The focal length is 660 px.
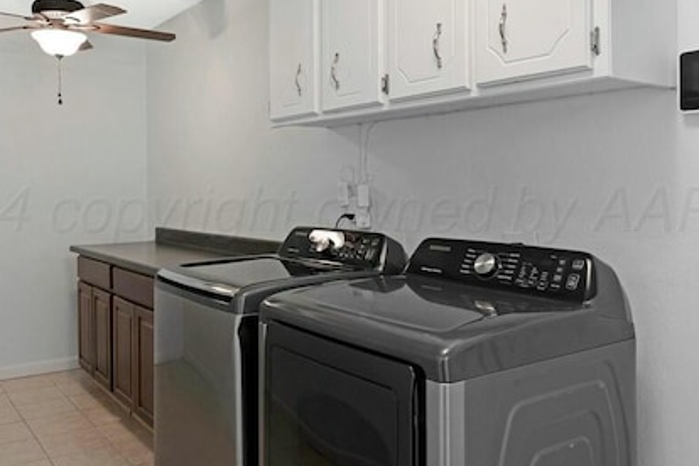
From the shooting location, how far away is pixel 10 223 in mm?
4290

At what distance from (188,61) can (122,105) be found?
32.7 inches

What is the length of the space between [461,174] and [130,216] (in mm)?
3189

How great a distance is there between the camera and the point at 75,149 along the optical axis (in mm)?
4525

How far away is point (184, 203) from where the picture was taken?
433cm

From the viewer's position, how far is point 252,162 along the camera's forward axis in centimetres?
359

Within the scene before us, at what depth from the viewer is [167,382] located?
2.31 meters

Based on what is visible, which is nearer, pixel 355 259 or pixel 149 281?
pixel 355 259

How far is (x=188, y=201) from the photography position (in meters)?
4.29

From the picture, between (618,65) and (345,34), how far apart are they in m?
1.00

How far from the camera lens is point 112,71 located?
15.3ft

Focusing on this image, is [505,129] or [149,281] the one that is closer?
[505,129]

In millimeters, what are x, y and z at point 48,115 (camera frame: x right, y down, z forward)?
(-2099, -818, 4398)

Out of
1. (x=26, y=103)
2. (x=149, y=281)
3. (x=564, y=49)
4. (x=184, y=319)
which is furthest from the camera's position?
(x=26, y=103)

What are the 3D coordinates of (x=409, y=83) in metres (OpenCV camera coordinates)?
(0.18, -0.46, 2.06)

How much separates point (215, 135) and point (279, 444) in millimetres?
2514

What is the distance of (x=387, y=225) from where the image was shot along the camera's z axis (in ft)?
8.85

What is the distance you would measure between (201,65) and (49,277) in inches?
72.9

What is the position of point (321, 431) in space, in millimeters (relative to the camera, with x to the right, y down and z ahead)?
(-72, 491, 1653)

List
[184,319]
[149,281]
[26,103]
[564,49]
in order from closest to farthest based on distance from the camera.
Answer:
1. [564,49]
2. [184,319]
3. [149,281]
4. [26,103]

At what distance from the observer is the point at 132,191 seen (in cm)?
481

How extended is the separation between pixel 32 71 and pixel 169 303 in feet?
9.49

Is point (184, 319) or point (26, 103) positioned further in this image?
point (26, 103)
